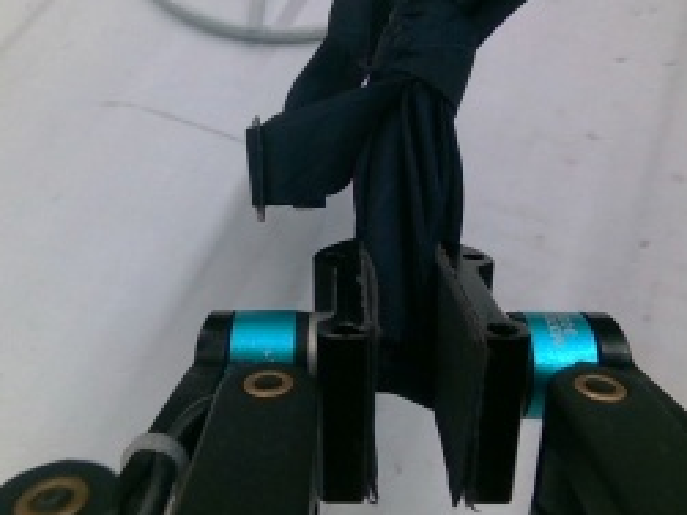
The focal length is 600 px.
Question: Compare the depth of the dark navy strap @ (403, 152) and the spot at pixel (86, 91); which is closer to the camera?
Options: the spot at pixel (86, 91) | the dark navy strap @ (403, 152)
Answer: the dark navy strap @ (403, 152)

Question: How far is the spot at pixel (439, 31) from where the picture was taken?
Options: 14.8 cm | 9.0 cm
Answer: 9.0 cm

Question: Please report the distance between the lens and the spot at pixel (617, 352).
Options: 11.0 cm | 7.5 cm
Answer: 7.5 cm

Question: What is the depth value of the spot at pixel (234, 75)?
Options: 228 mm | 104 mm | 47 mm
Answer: 228 mm

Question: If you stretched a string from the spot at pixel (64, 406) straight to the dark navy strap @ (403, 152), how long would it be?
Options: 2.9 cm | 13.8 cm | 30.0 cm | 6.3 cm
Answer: 13.8 cm

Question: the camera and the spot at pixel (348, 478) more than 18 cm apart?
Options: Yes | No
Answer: No

